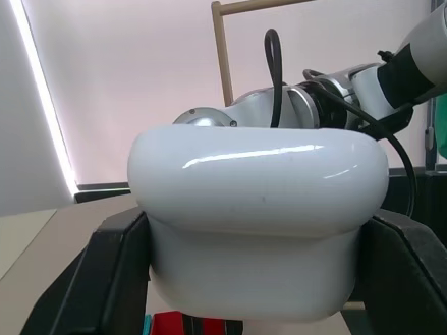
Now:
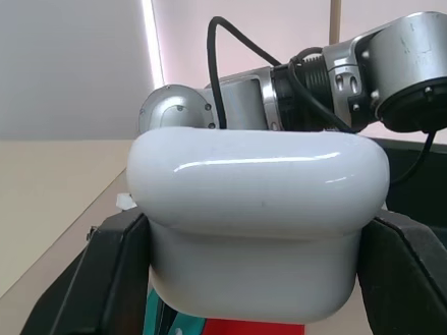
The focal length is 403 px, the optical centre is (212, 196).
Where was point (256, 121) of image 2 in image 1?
hidden
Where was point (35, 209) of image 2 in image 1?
out of view
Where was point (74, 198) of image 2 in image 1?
out of view
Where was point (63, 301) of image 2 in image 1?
on the gripper
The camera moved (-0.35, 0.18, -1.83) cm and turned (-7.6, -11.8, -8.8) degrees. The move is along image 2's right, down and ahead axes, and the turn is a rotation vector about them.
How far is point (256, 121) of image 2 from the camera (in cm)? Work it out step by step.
Match in image 1: hidden, so can't triangulate
Depth by eye ≈ 29.0 cm
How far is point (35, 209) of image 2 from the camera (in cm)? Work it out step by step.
Match in image 1: out of view, so can't triangulate
Depth by eye ≈ 56.6 cm
